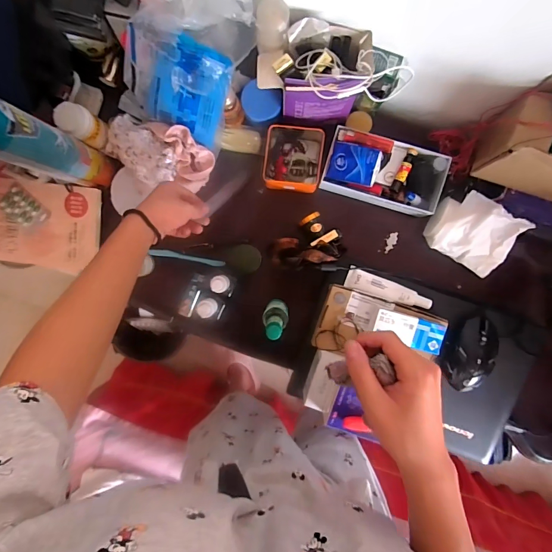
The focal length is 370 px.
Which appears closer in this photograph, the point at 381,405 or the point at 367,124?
the point at 381,405

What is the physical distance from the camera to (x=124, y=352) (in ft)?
3.951

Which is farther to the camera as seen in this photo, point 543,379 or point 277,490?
point 543,379

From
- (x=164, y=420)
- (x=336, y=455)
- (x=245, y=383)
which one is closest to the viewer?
(x=336, y=455)

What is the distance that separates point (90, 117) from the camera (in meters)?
0.577

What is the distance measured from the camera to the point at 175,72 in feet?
1.591

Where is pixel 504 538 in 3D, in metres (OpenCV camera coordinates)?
(0.665, 0.765, 1.081)

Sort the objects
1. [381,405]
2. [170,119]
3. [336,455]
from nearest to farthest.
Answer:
1. [381,405]
2. [170,119]
3. [336,455]

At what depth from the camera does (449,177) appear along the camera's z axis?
24.98 inches

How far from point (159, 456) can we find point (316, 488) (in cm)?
66.0

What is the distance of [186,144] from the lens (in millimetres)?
588

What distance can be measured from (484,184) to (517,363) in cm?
31.2

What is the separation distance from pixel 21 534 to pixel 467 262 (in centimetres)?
64.6

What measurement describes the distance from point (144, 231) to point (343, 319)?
344 millimetres

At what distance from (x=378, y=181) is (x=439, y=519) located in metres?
0.466

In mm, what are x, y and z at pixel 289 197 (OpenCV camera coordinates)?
(24, -140, 662)

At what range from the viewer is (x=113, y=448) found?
95.5 cm

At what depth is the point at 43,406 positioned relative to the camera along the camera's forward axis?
0.295 m

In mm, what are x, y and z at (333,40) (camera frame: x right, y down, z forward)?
(77, -314, 494)

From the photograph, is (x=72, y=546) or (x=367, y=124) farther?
(x=367, y=124)

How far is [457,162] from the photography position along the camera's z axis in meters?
0.613

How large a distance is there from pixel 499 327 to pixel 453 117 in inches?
14.16

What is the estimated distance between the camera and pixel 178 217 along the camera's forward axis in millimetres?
487
